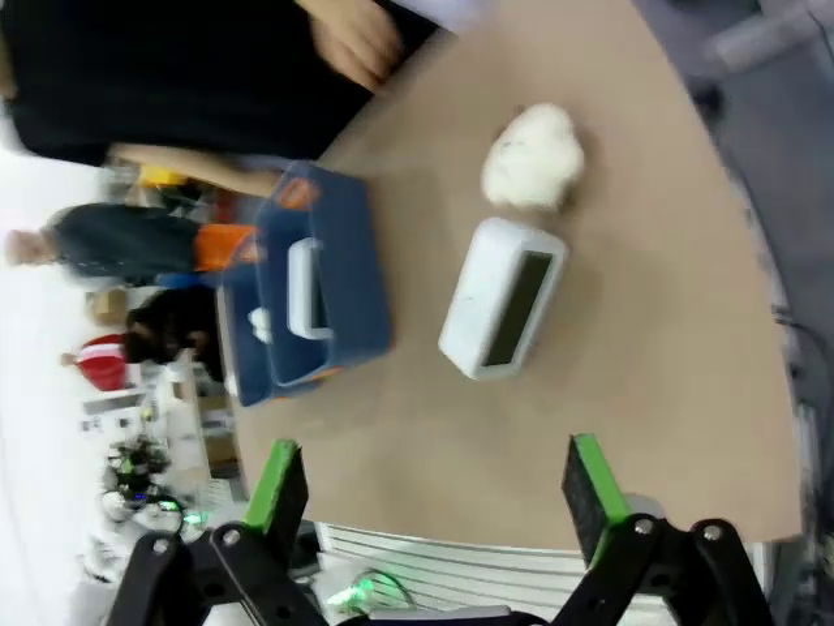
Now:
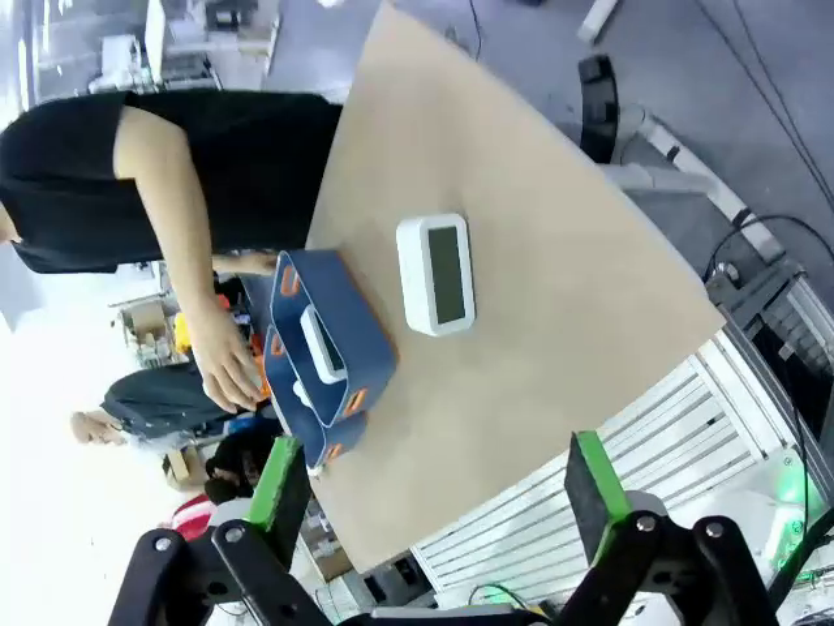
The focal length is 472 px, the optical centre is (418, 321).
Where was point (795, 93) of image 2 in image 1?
out of view
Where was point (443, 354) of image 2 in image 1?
[456, 376]
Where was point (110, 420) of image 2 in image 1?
[45, 249]
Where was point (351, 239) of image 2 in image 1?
[391, 178]
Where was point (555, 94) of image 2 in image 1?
hidden
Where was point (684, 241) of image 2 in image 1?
hidden
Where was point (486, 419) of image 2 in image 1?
[477, 470]
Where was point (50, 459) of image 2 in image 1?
out of view
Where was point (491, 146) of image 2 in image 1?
[649, 186]
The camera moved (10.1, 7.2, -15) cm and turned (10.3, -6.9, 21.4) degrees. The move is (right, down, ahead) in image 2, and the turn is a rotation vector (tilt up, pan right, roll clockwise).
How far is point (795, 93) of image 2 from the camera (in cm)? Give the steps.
Same point in image 1: out of view, so can't triangulate
Estimated depth: about 74.5 cm
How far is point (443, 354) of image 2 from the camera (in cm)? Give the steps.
Same point in image 1: (456, 376)
Lens distortion: small
With the camera's turn undone = (456, 376) rotated by (-10.3, 6.9, -21.4) degrees = (550, 435)
Disparity in x = 550 - 443 = 107 px
Pixels from centre = 550 - 418 = 132 px
Depth = (focal length * move right - pixels from centre * move ahead) / disparity = (472 * 10.1 - 132 * (-15)) / 107 = (4767.2 - (-1980)) / 107 = 6747.2 / 107 = 63.1 cm
